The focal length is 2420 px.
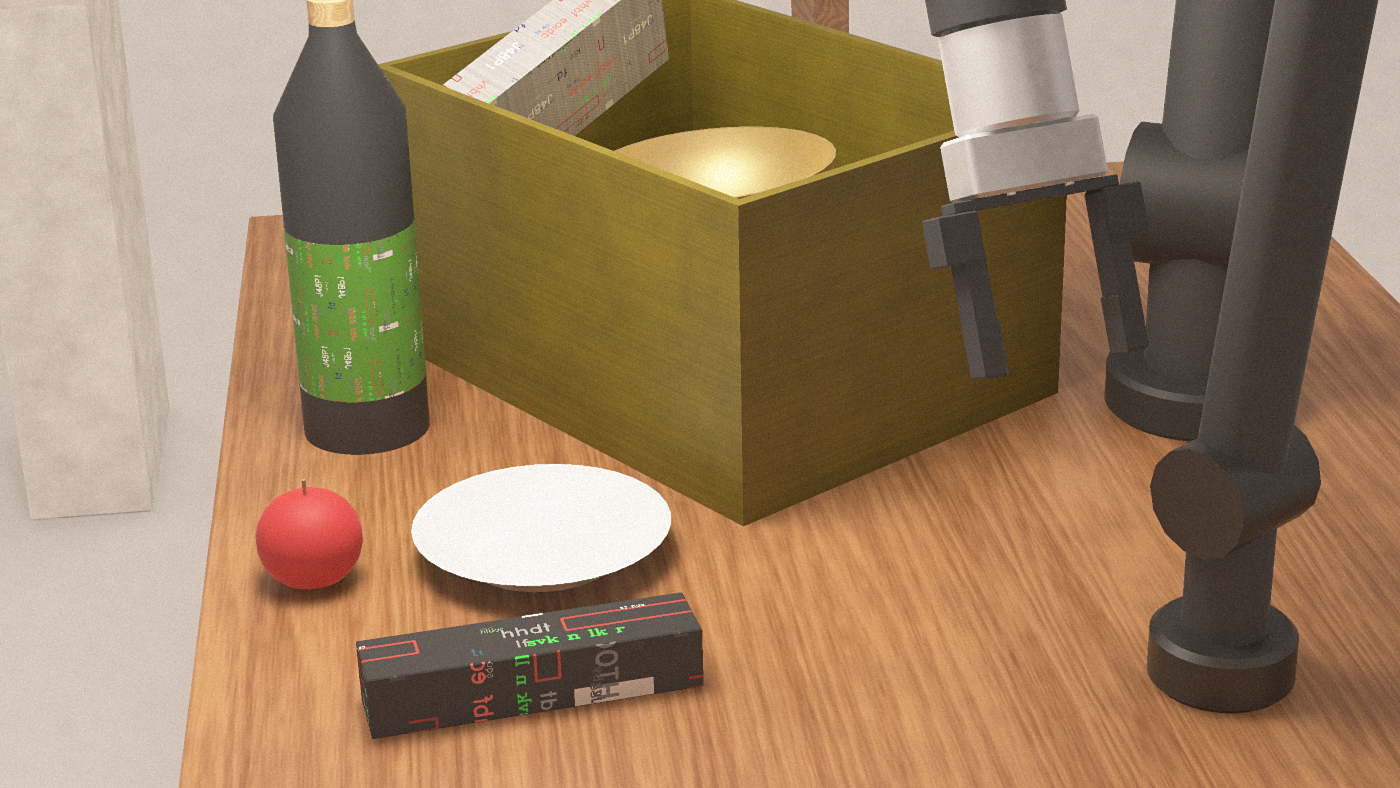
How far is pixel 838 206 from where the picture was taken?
152.8 cm

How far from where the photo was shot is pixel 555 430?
1.70 metres

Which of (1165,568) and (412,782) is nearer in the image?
(412,782)

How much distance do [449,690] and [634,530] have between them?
0.23 metres

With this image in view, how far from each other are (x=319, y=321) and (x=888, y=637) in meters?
0.46

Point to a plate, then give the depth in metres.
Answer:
(541, 526), 1.560 metres

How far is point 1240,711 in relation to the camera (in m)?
1.35

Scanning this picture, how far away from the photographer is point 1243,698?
4.399 feet

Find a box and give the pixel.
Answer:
(569,61)

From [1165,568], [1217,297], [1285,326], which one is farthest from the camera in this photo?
[1217,297]

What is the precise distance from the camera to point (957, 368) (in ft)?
5.43

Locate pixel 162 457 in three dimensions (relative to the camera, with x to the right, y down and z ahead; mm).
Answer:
(-759, 90, 3421)

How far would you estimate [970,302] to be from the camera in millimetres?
1293

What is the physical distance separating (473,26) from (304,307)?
3801mm

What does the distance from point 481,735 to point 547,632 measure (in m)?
0.07

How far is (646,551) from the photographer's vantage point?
4.878ft

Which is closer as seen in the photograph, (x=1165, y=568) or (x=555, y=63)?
(x=1165, y=568)

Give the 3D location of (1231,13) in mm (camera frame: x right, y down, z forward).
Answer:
(348, -249, 1586)

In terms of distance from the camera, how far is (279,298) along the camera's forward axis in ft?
6.33
